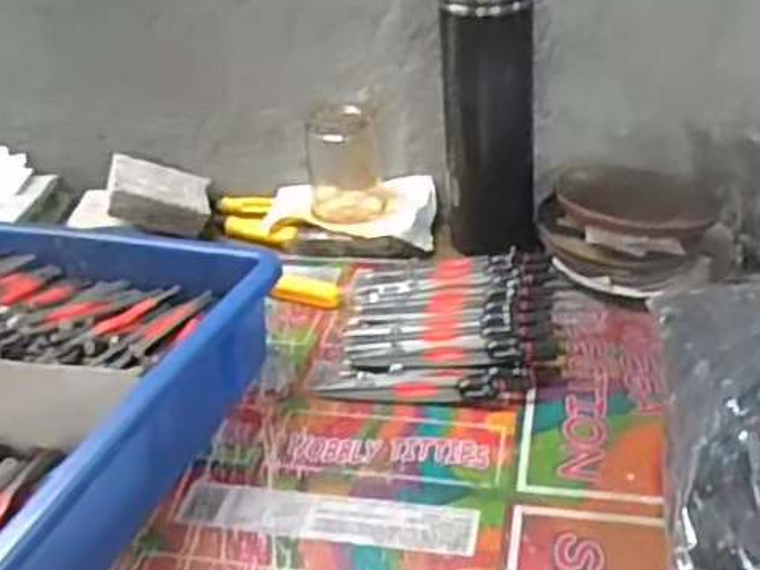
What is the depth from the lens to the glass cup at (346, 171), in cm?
70.5
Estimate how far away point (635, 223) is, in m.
0.62
